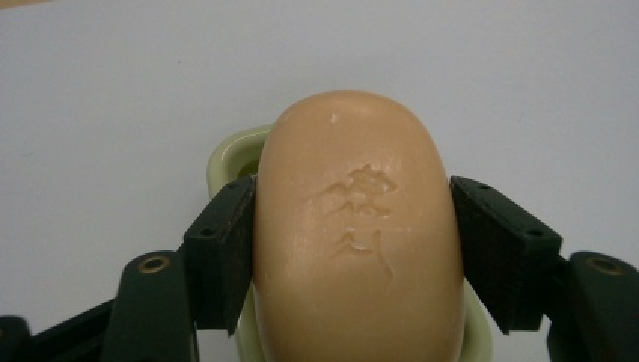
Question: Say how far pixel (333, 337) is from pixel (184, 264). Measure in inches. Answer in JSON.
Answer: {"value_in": 1.4}

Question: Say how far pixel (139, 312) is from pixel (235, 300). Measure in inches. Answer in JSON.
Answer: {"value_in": 1.0}

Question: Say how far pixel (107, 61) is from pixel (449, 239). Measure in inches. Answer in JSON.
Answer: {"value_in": 9.0}

